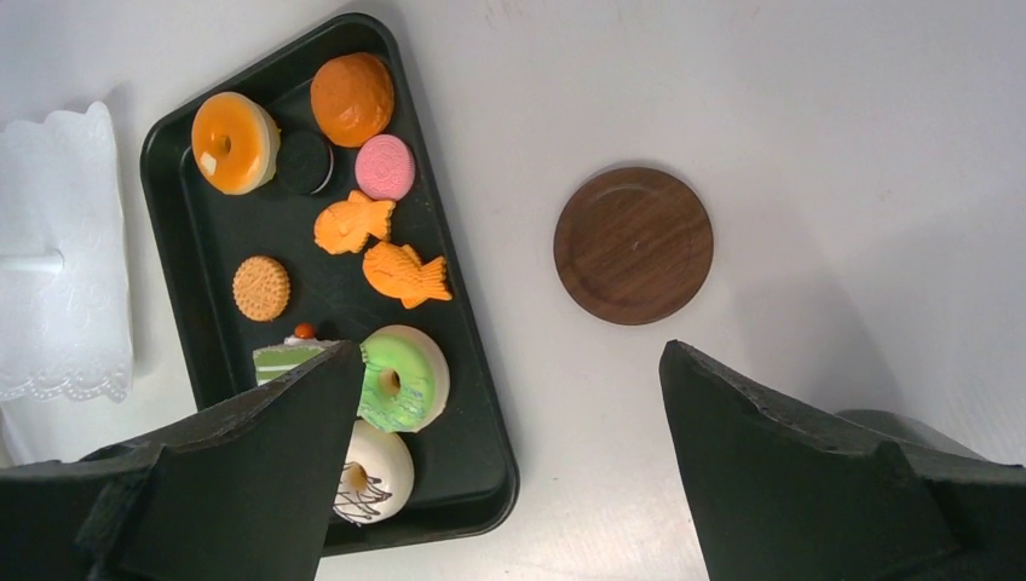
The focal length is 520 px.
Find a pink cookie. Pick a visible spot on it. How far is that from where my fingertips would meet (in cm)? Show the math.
Where the fingertips would meet: pixel (511, 350), depth ≈ 14.9 cm
Pink cookie: pixel (386, 172), depth ≈ 34.9 cm
Ahead = object depth − fingertip depth = 34.9 − 14.9 = 20.0 cm
Right of the fingertips ≈ -8.6 cm
Down from the fingertips ≈ -9.6 cm
Straight-line distance = √(ahead² + right² + down²) = √(20.0² + (-8.6)² + (-9.6)²) = 23.8 cm
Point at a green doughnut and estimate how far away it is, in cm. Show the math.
Pixel: (404, 375)
Opposite edges: (402, 429), (406, 326)
Apparent size = √((406 − 402)² + (429 − 326)²) = 103 px
Actual size ≈ 6.5 cm
Distance = focal length × actual size ÷ apparent size = 520 × 6.5 ÷ 103 = 32.8 cm
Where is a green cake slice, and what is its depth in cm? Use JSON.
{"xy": [280, 357], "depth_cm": 35.7}
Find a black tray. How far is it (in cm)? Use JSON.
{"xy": [215, 229], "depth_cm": 41.0}
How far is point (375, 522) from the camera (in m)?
0.357
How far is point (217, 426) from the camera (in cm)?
8.5
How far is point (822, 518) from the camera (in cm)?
7.2
